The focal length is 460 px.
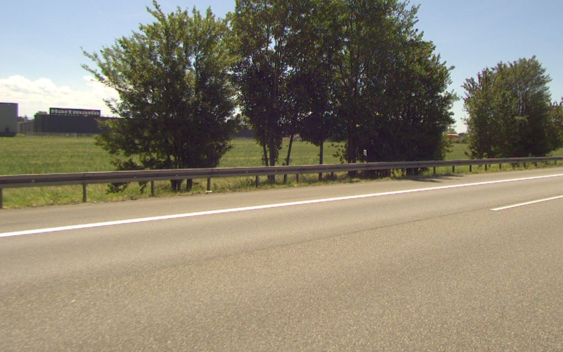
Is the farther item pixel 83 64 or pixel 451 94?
pixel 451 94

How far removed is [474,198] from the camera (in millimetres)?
12802

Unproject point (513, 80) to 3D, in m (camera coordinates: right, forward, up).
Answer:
(21.11, 41.13, 8.38)

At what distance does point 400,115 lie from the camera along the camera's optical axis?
32306 millimetres

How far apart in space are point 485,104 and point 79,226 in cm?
3738

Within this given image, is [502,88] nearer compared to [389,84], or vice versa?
[389,84]

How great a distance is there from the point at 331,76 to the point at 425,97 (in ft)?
21.0

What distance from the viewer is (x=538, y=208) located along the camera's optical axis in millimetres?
10798

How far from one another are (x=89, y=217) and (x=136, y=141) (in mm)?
9364

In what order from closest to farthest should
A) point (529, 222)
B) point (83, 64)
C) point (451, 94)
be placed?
point (529, 222)
point (83, 64)
point (451, 94)

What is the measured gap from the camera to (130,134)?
17.1 metres

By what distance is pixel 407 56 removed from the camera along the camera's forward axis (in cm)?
2886

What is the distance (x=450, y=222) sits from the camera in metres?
8.88

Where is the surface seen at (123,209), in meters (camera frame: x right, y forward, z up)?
(-3.63, 10.49, -0.73)

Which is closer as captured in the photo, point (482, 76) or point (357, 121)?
point (357, 121)

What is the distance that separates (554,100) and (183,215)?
170ft

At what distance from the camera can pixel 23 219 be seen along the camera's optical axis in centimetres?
911

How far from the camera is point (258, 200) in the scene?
40.2 feet

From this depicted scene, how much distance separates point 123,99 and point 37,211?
30.9ft

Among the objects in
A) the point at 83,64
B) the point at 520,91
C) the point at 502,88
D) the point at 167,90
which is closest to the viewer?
the point at 167,90

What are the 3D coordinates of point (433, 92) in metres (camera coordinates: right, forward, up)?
(9.94, 29.56, 5.24)

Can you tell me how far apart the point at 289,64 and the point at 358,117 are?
18.7ft

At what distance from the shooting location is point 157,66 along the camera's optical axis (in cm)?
1719
